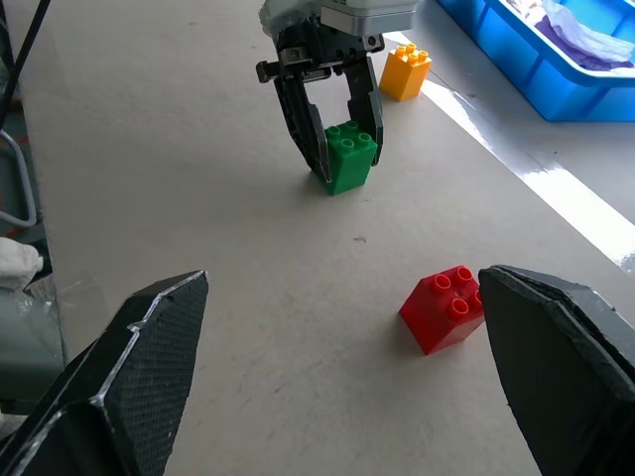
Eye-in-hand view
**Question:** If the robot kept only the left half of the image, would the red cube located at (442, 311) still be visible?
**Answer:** no

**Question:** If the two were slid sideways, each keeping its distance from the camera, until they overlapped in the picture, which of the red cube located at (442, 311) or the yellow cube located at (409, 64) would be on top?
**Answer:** the red cube

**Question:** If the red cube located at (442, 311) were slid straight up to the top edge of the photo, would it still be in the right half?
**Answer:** yes

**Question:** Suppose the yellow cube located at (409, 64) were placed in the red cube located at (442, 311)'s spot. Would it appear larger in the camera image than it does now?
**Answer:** yes

